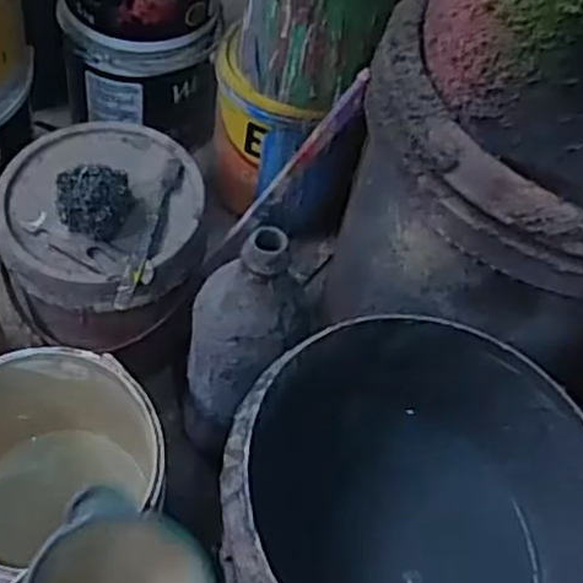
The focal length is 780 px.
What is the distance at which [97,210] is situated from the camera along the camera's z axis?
0.623 meters

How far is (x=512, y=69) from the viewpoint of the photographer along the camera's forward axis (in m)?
0.481

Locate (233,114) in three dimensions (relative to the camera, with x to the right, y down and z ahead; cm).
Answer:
(-6.4, -19.0, 83.9)

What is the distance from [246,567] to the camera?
498 mm

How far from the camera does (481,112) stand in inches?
20.22

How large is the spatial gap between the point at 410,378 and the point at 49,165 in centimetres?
37.7

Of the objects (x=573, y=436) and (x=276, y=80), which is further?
(x=276, y=80)

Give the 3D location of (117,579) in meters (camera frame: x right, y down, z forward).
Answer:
(-0.072, 0.120, 0.315)

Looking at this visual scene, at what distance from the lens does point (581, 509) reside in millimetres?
588

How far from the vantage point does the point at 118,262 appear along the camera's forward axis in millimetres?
642

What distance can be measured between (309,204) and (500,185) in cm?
41.0

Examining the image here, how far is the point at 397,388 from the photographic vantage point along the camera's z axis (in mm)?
672

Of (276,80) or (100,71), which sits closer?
(276,80)

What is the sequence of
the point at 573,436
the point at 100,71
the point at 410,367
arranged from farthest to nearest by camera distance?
the point at 100,71
the point at 410,367
the point at 573,436

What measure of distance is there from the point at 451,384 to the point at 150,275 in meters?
0.261

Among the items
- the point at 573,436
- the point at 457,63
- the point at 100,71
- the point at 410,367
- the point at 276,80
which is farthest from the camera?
the point at 100,71

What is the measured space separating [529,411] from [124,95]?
55.4 centimetres

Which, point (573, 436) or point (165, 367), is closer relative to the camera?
point (573, 436)

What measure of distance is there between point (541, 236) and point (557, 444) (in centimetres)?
17.5

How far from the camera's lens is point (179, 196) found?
69.9 centimetres

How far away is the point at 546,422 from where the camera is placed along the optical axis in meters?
0.613

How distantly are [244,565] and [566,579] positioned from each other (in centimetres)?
25.2

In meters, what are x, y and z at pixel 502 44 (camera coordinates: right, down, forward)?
(0.119, -0.143, 0.477)
